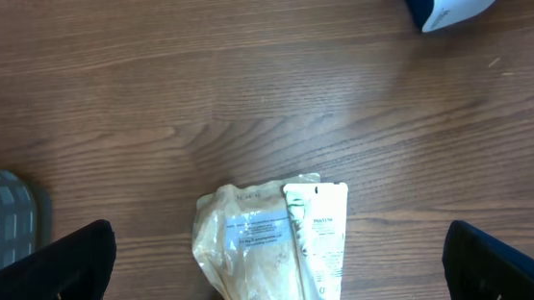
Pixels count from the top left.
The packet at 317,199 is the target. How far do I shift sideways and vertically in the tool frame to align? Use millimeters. The gripper should go 46 mm right and 145 mm down.
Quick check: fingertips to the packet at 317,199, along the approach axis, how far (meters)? Around 0.198 m forward.
